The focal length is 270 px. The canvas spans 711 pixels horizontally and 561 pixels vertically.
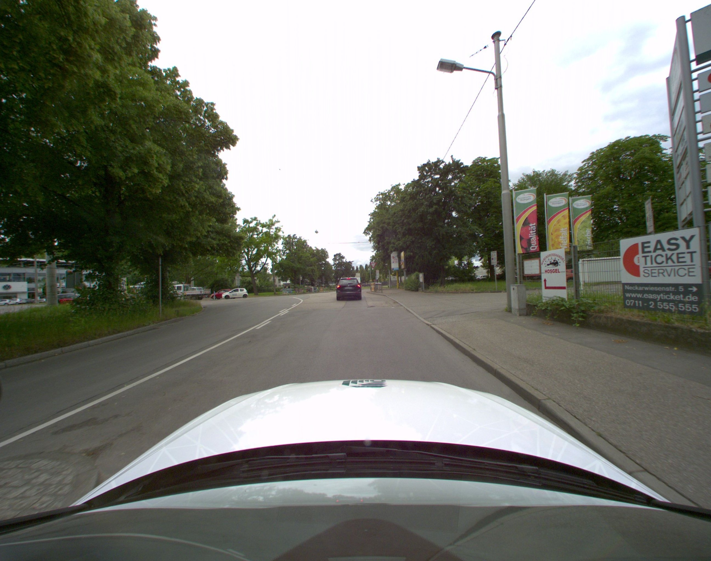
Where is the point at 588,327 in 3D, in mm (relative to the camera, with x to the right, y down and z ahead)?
(4890, 1030, 5699)

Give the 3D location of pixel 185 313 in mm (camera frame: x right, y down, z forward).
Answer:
(-9919, 1942, 15036)

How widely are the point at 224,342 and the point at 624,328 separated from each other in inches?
351

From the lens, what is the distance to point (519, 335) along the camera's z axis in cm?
566

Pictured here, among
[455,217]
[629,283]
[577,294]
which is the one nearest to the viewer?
[629,283]

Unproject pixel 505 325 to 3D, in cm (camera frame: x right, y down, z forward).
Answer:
(364, 116, 668)

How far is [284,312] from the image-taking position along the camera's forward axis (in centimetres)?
1286

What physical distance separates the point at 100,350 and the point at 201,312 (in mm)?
9993

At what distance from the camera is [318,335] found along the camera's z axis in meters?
7.33

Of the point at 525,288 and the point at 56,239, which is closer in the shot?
the point at 525,288

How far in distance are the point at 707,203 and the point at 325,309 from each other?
11.8 metres

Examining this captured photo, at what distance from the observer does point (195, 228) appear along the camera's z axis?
16.1m

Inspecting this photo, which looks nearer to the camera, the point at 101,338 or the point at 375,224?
the point at 101,338

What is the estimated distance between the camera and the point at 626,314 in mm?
5030

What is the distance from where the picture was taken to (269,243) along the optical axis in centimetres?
4518

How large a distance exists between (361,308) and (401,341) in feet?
23.6

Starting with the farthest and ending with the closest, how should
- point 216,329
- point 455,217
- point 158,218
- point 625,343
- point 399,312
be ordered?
point 455,217
point 158,218
point 399,312
point 216,329
point 625,343

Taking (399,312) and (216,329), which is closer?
(216,329)

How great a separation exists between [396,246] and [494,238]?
11597mm

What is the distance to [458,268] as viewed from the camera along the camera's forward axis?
33160 mm

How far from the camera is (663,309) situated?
14.4 feet

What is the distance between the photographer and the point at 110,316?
10.1m

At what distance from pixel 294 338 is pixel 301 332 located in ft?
3.08
